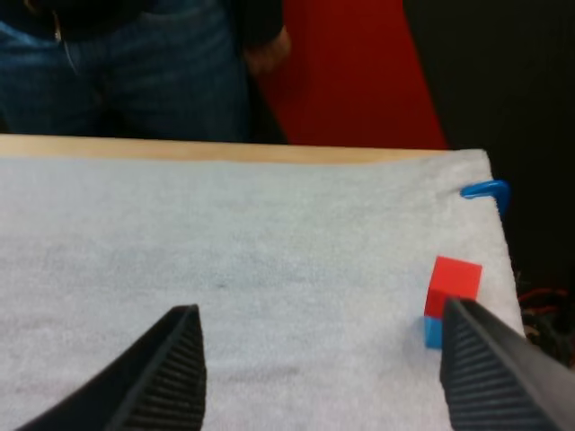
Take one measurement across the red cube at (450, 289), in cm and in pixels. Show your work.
Real size ≈ 3.8 cm
Edges: (429, 285), (476, 295)
Apparent size = √((476 − 429)² + (295 − 285)²) = 48 px
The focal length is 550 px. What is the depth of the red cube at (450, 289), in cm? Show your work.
Distance from the camera = focal length × real size ÷ apparent size = 550 × 3.8 ÷ 48 = 43.5 cm
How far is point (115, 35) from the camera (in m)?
0.709
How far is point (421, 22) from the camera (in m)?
0.833
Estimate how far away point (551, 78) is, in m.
0.880
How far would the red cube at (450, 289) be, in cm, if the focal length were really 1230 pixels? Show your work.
Distance from the camera = focal length × real size ÷ apparent size = 1230 × 3.8 ÷ 48 = 97.4 cm
